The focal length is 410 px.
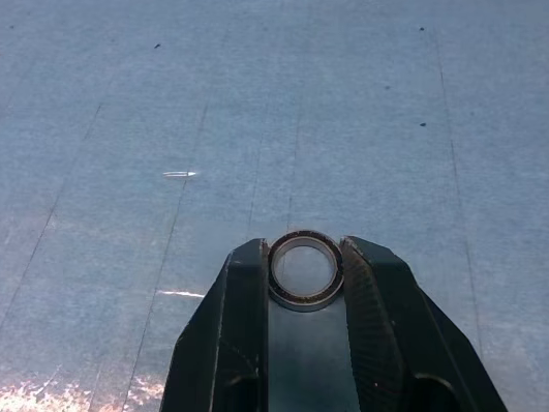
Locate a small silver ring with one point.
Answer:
(304, 304)

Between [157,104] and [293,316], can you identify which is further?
[157,104]

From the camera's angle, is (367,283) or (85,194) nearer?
(367,283)

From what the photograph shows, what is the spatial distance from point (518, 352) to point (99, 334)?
10.2 cm

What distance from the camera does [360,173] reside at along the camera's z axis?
12.4 cm

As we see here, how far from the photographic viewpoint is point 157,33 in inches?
6.46

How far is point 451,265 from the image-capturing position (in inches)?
4.29

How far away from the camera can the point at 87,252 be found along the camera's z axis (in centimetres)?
11.4

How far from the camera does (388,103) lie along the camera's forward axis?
0.456 ft

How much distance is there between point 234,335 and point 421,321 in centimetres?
3.1

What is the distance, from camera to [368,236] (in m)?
0.113

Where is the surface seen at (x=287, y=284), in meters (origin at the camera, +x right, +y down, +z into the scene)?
(0.003, 0.020, 0.103)

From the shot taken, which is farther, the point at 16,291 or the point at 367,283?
the point at 16,291

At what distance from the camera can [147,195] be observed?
12.3 centimetres

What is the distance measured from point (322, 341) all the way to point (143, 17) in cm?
15.0

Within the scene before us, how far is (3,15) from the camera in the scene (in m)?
0.178

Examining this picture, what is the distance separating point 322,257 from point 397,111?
0.197ft

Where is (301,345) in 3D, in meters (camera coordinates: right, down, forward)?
(0.006, 0.033, 0.098)
